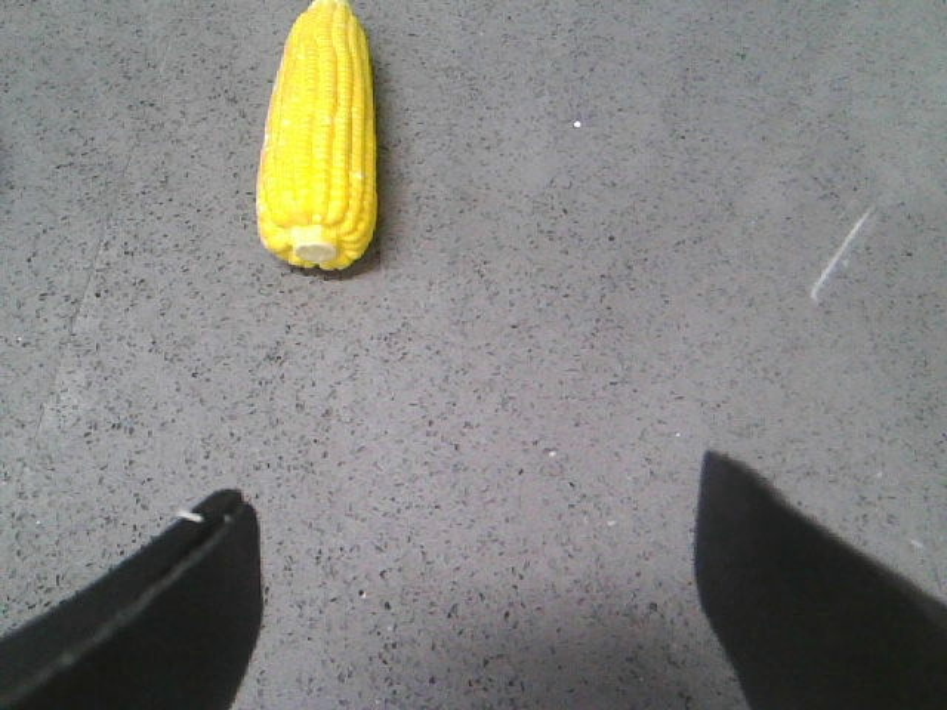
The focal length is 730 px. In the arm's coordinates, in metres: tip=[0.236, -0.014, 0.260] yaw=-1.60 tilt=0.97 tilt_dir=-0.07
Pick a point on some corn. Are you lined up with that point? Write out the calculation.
Corn: pixel (317, 135)
Going straight down, the gripper lands at: (466, 701)
Offset right in the picture ≈ -0.063 m
Offset up in the picture ≈ 0.214 m
Picture right, in the arm's axes = (cos(yaw), sin(yaw)) = (cos(-1.60), sin(-1.60)) = (-0.029, -1.000)
Picture up, in the arm's axes = (-sin(yaw), cos(yaw)) = (1.000, -0.029)
Move = offset right × picture right + offset up × picture up = -0.063 × (-0.029, -1.000) + 0.214 × (1.000, -0.029) = (0.216, 0.057) m
New position = tip + move = (0.236, -0.014) + (0.216, 0.057) = (0.452, 0.043) m
Length of the move = √(0.216² + 0.057²) = 0.223 m
Lined up (within 0.02 m)? 0.223 ≥ 0.02, so no
